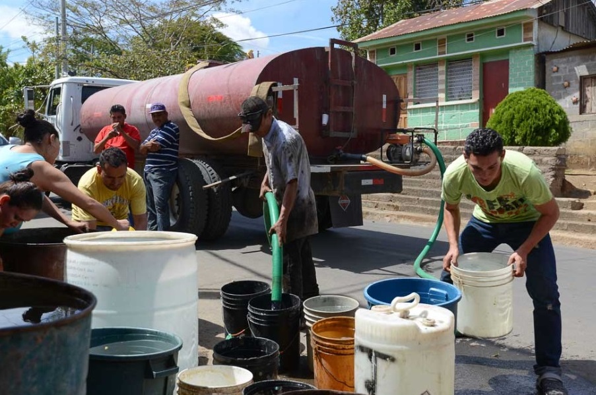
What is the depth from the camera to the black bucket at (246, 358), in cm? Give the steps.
Edges: (212, 354), (279, 363)
Physical span across the line of sight ≈ 38.9 cm
Span in the image = √((279 - 212)² + (363 - 354)²) = 68 px
Focal length ≈ 600 px
Distance = focal length × physical span / span in the image = 600 × 38.9 / 68 = 343.2 cm
